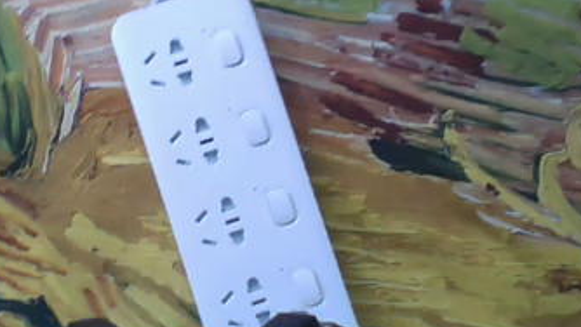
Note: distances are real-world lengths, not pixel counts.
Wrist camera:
the point at (x=414, y=68) to the point at (x=454, y=237) straight line: 9 cm
camera depth of the point at (x=454, y=237): 43 cm
viewer distance to the point at (x=524, y=273): 44 cm
Euclidean the point at (x=286, y=183)–the point at (x=129, y=291): 10 cm
depth at the point at (x=129, y=291): 41 cm
distance from camera to the point at (x=432, y=280): 43 cm
